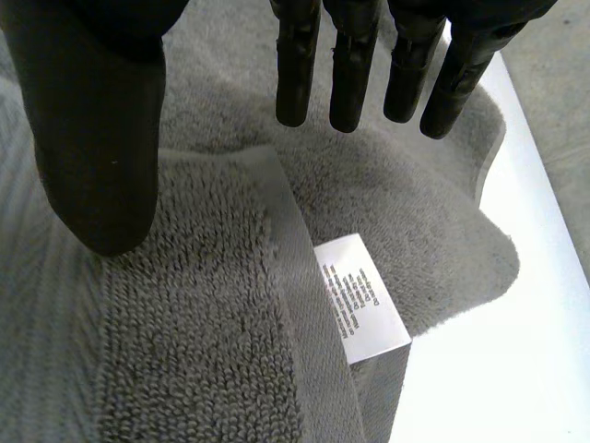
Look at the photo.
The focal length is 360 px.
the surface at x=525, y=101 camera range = 62.5 centimeters
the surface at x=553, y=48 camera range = 60.2 centimeters
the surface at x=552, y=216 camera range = 54.1 centimeters
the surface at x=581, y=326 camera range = 45.4 centimeters
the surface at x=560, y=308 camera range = 44.0 centimeters
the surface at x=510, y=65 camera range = 65.1 centimeters
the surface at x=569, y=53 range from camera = 58.3 centimeters
